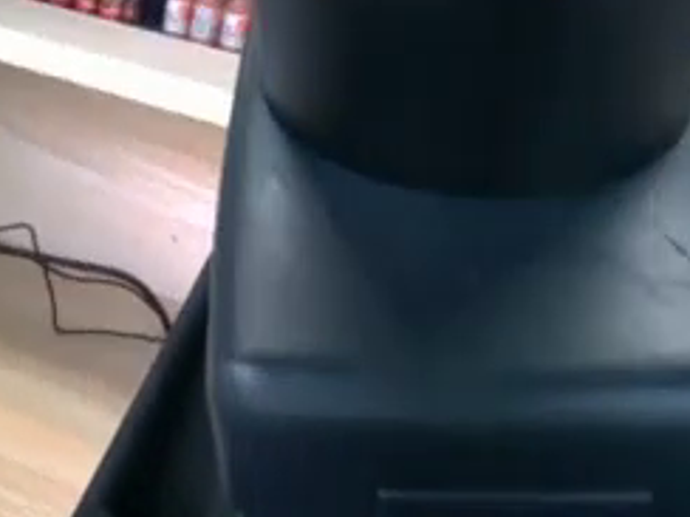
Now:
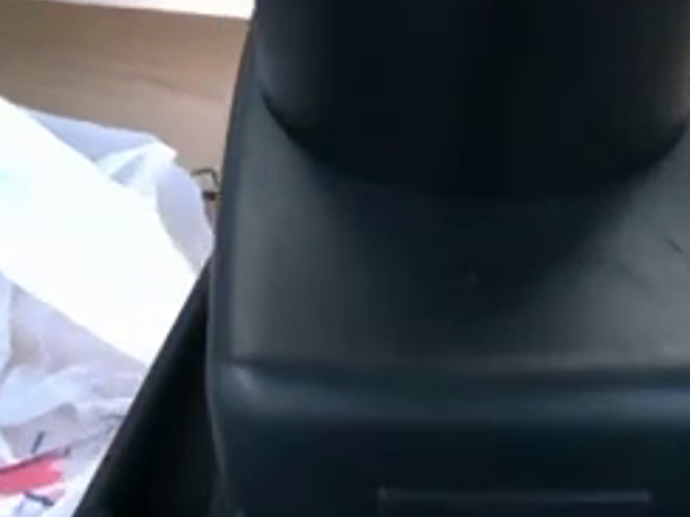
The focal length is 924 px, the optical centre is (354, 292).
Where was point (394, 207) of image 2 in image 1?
on the gripper
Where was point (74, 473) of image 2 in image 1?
out of view
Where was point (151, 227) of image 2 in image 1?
out of view
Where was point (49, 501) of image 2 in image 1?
out of view
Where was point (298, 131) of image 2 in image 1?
on the gripper
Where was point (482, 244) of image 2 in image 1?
on the gripper
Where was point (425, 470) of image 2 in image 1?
on the gripper
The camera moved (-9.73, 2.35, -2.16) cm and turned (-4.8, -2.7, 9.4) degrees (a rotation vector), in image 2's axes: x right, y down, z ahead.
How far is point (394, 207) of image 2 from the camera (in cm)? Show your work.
Match in image 1: it moves with the camera, so can't triangulate
Depth by eye ≈ 6.3 cm
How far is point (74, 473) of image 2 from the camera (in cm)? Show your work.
Match in image 1: out of view, so can't triangulate
Depth by eye ≈ 40.4 cm
